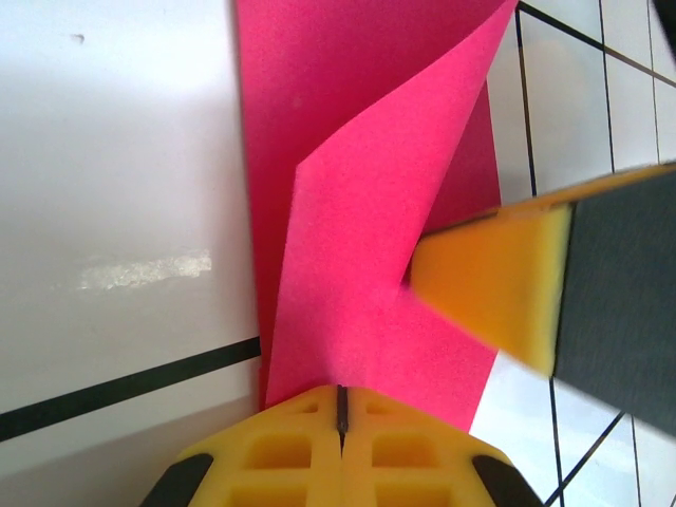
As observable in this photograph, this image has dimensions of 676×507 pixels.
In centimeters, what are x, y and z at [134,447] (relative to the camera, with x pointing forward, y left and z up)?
(7.0, 3.4, -3.2)

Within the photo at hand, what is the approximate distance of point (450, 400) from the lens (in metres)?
0.12

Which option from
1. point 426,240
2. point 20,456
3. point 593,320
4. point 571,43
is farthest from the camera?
point 571,43

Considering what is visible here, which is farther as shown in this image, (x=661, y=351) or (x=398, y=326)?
(x=398, y=326)

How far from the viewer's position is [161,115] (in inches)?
2.92

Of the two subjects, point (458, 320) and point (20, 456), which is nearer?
point (20, 456)

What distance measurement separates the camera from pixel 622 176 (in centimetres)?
9.3

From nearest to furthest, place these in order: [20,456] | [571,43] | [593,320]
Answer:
1. [20,456]
2. [593,320]
3. [571,43]

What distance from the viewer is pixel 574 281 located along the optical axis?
0.264 ft

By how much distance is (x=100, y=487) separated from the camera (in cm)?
6.6

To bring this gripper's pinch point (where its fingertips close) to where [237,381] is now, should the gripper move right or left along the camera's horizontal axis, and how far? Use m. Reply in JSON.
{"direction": "left", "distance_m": 0.021}

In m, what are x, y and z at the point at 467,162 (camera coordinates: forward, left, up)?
(0.134, -0.042, 0.030)

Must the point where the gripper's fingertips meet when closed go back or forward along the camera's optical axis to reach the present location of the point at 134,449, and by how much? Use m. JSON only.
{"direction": "back", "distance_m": 0.024}

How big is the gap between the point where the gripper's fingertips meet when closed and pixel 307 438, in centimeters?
2.4

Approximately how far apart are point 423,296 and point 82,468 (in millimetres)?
78

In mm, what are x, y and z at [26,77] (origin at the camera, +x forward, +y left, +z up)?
(62, 46, 27)

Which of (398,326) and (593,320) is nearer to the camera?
(593,320)

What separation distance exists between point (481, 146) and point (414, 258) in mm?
56

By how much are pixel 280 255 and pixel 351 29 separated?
0.195 feet

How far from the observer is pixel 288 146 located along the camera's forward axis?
9.1 centimetres

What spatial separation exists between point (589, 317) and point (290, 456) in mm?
62

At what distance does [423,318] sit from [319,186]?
4.8cm

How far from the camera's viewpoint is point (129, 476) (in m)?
0.07

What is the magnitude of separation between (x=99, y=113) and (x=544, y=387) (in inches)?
6.96

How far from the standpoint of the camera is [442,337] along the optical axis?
0.388ft

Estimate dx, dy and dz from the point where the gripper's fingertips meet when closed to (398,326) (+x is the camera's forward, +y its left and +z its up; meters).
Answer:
(0.014, -0.015, 0.016)

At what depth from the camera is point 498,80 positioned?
0.15m
